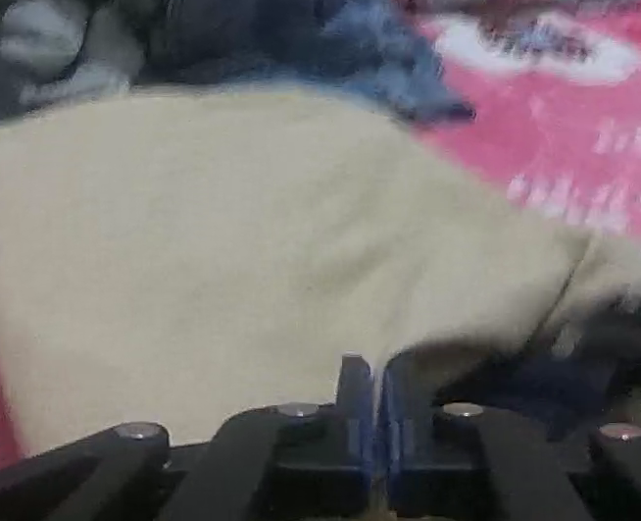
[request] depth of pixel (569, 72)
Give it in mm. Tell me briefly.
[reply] From the viewpoint of this photo, pixel (569, 72) is 623 mm away.
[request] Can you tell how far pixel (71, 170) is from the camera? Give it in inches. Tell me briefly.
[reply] The distance from the camera to pixel (71, 170) is 10.0 in.
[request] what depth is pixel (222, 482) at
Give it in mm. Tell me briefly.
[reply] From where the picture was taken, pixel (222, 482) is about 80 mm away.
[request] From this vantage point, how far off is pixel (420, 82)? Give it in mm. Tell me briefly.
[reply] Pixel (420, 82) sits 519 mm from the camera.
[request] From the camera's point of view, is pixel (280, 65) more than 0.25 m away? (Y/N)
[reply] Y.
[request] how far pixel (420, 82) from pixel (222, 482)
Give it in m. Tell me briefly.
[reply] Taking depth into account, pixel (420, 82) and pixel (222, 482) are 0.473 m apart.
